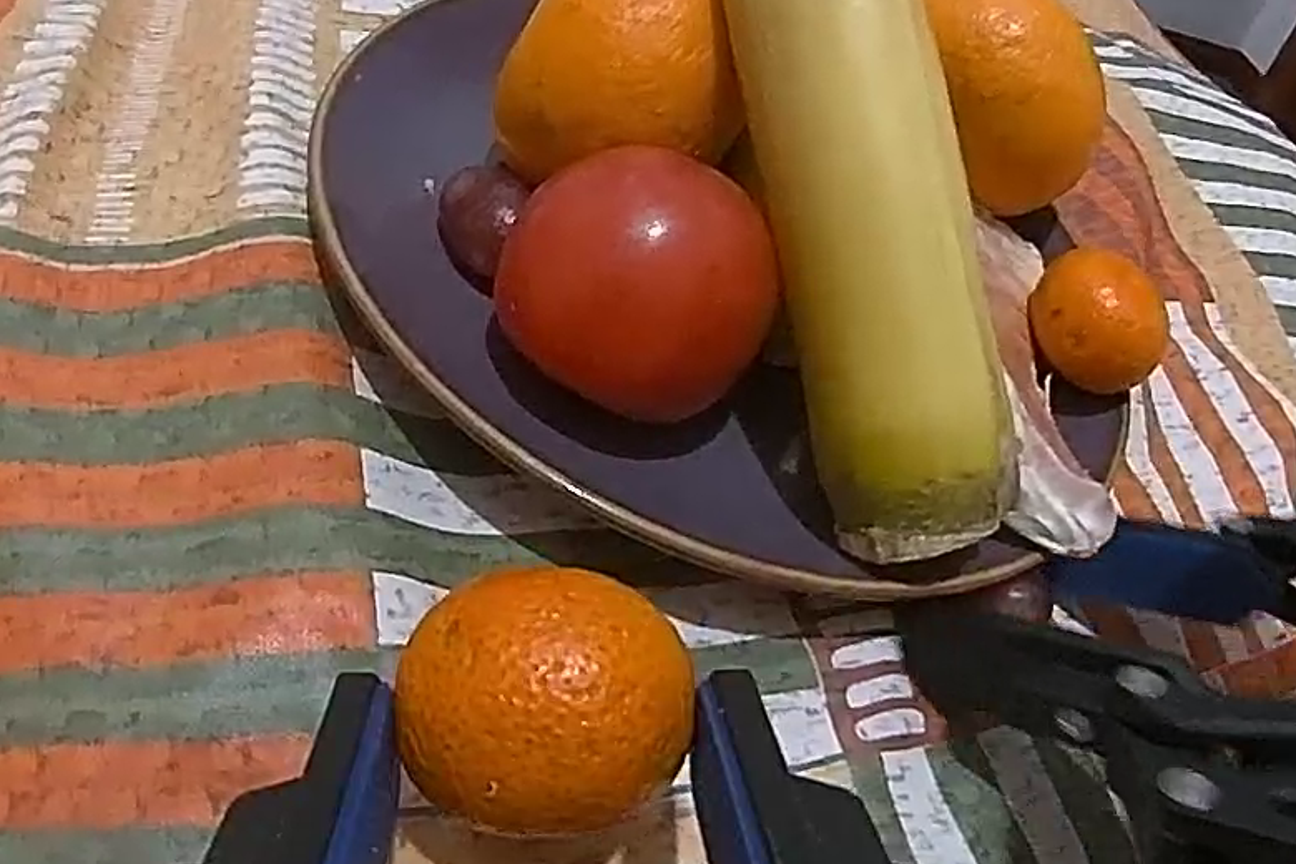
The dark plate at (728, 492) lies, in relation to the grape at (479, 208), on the right side of it in the image.
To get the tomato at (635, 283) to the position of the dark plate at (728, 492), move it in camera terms 2 centimeters to the right, 3 centimeters down and 2 centimeters forward.
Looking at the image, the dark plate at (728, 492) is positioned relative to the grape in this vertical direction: down.
